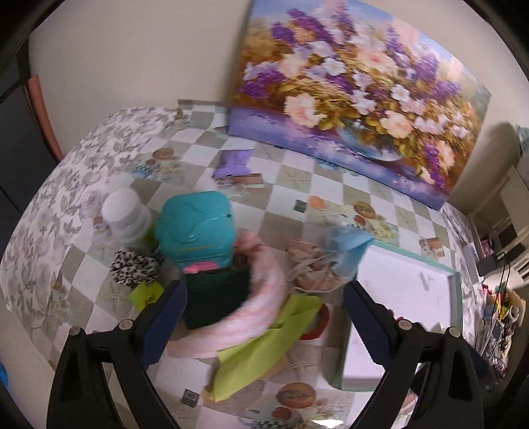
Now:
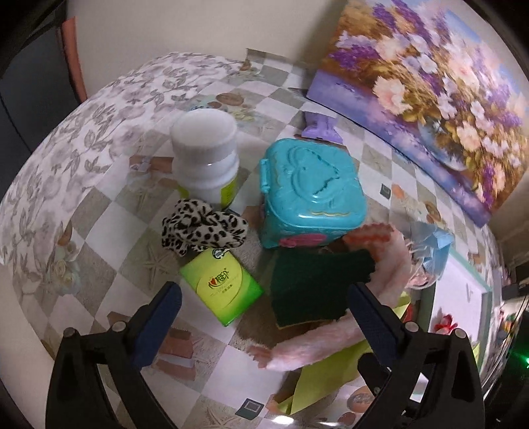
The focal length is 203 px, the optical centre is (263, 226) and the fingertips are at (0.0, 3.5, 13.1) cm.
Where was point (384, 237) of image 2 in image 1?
[251, 256]
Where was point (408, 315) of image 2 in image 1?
[330, 316]
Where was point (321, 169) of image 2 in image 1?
[191, 216]
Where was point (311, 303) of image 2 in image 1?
[210, 312]
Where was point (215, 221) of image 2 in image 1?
[132, 263]
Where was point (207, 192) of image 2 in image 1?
[133, 243]
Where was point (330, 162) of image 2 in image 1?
[200, 208]
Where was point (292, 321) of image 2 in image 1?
[196, 325]
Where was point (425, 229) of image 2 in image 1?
[333, 234]
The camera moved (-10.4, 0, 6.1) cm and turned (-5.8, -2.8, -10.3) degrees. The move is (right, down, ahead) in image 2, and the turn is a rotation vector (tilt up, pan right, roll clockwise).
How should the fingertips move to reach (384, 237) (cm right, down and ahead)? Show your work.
In image 1: (251, 256)
Lens distortion: too large to triangulate
Depth by eye ~ 15.0 cm
Right of the camera ~ 10.2 cm
Down from the camera ~ 0.9 cm
From the fingertips = (right, down, depth) - fingertips = (10.2, 0.9, 15.0) - (0.0, 3.5, 13.1) = (10.2, -2.6, 1.9) cm
Is that point where the fingertips would close? no
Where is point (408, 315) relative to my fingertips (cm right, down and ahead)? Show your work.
In image 1: (330, 316)
Lens distortion: too large to triangulate
Depth by eye ~ 18.3 cm
Right of the camera ~ 17.7 cm
Down from the camera ~ 10.8 cm
From the fingertips = (right, down, depth) - fingertips = (17.7, 10.8, 18.3) - (0.0, 3.5, 13.1) = (17.7, 7.3, 5.2) cm
Is that point where the fingertips would close? no
